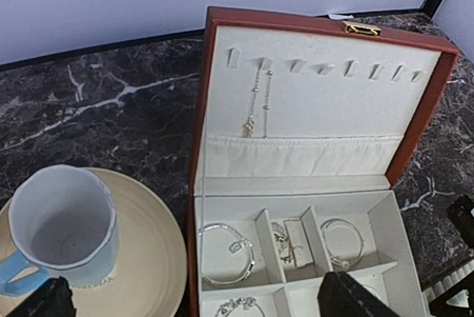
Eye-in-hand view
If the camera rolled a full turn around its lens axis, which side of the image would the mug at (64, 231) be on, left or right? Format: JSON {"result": "left"}
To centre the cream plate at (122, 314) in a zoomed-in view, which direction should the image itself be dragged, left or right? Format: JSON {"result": "right"}
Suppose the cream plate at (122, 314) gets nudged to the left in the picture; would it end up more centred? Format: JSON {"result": "no"}
